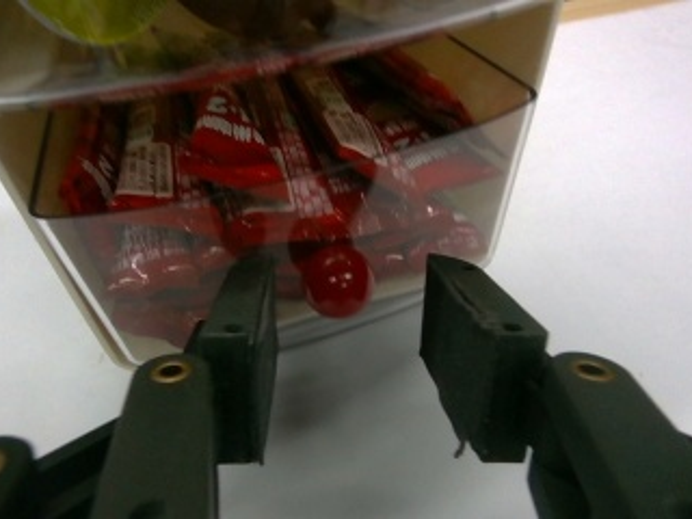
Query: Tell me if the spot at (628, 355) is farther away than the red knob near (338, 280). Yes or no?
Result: Yes
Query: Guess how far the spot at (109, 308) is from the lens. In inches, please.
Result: 4.6
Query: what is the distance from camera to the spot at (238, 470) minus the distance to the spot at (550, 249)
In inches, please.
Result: -2.4
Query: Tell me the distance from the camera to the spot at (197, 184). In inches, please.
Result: 4.6
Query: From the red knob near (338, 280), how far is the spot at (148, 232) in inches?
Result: 1.9
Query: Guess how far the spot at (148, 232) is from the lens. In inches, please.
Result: 4.5
